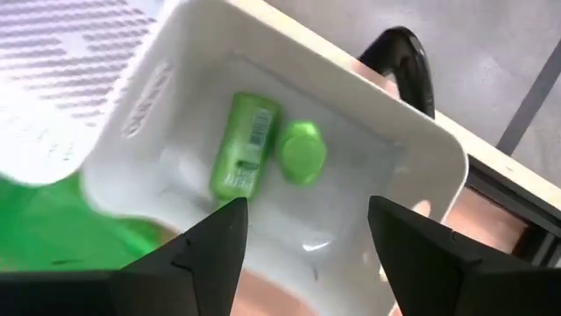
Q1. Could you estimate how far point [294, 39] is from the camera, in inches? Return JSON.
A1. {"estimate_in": 6.2}

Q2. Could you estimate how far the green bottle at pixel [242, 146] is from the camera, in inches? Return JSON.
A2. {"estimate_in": 8.6}

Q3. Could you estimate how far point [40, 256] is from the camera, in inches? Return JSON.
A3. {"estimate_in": 9.0}

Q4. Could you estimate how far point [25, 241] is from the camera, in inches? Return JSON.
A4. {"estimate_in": 8.9}

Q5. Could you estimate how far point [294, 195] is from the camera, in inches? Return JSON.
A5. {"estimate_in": 9.4}

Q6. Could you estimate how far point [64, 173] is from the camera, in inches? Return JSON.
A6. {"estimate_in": 5.8}

